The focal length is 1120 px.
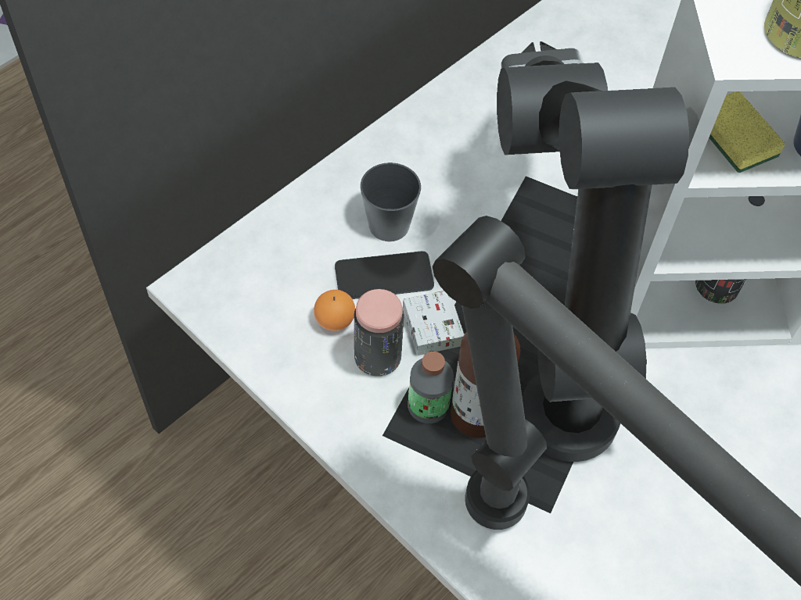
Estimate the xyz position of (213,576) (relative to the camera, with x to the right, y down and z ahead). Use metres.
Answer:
(-0.357, 0.529, 2.138)

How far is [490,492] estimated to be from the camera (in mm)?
1434

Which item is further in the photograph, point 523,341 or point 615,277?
point 523,341

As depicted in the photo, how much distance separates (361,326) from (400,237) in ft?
0.86

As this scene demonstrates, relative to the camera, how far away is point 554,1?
202.3 cm

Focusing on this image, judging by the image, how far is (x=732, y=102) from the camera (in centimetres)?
135.4

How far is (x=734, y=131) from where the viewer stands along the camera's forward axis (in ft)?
4.36

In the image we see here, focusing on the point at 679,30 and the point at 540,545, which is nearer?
the point at 679,30

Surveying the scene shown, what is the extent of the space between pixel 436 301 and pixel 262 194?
501mm

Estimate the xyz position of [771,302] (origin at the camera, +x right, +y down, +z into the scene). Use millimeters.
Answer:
(554, 4, 1668)

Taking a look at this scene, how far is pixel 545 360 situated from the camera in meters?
1.43

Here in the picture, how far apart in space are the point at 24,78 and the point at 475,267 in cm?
206.1

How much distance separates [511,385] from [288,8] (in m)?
0.77

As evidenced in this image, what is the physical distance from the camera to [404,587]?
7.016 feet

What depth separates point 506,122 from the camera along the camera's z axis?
52.87 inches

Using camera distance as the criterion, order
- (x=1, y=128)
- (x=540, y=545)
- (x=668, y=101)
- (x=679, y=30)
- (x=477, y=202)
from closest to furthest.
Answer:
1. (x=668, y=101)
2. (x=679, y=30)
3. (x=540, y=545)
4. (x=477, y=202)
5. (x=1, y=128)

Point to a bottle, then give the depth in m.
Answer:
[430,388], 1.486 m

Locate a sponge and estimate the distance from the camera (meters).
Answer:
(744, 134), 1.327 meters

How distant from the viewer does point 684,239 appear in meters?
1.50
